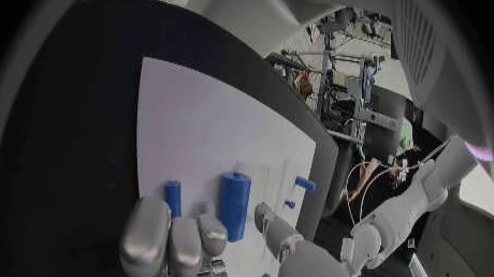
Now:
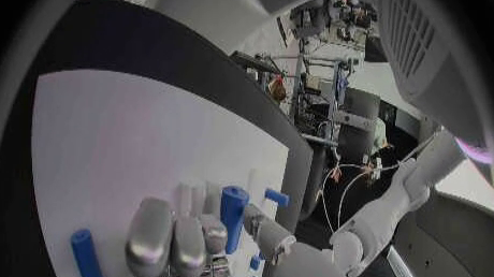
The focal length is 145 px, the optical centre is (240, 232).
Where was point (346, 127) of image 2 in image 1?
[372, 125]
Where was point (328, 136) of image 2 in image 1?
[353, 134]
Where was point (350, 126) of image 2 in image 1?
[376, 124]
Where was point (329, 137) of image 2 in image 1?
[355, 135]
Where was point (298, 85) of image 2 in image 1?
[324, 81]
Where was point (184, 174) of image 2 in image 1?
[239, 154]
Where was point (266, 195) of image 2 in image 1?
[296, 182]
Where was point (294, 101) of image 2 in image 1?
[321, 97]
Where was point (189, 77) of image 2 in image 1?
[246, 83]
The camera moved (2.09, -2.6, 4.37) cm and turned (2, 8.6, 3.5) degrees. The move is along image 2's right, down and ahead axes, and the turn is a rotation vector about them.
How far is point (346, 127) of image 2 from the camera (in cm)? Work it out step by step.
Match in image 1: (372, 125)
Lens distortion: too large to triangulate
Estimated depth: about 89.0 cm
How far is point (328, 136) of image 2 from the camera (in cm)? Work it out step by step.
Match in image 1: (353, 134)
Lens distortion: too large to triangulate
Estimated depth: about 98.6 cm
